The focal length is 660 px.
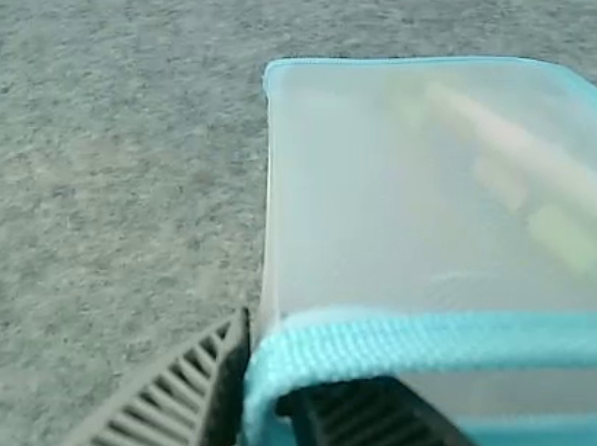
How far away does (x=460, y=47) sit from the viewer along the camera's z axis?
311mm

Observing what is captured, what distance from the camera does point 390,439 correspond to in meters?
0.095

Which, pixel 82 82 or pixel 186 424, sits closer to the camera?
pixel 186 424

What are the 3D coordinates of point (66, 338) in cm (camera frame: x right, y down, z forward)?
(-8.0, 4.0, 23.2)

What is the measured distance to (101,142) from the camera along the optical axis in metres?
0.297

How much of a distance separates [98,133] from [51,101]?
0.124 feet

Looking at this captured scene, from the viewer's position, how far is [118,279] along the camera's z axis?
0.246 m

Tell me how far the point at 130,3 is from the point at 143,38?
0.036 metres

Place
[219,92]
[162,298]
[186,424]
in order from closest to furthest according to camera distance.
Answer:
[186,424] < [162,298] < [219,92]

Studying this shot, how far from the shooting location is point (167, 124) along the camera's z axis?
300mm

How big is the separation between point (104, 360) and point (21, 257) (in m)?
0.063

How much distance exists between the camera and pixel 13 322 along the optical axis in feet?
0.784

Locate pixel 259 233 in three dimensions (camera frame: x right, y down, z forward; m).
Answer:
(-0.015, 0.004, 0.252)

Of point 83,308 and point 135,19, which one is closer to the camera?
point 83,308

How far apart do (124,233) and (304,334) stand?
0.545 ft

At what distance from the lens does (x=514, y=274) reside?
207mm

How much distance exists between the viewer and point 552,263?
20.9 centimetres

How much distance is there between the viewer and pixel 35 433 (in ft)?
0.688

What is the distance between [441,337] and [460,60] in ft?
0.678

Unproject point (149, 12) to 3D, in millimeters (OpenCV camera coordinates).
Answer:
(-81, -114, 361)

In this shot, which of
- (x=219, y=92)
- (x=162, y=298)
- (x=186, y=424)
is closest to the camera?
(x=186, y=424)

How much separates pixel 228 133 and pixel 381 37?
0.095 metres
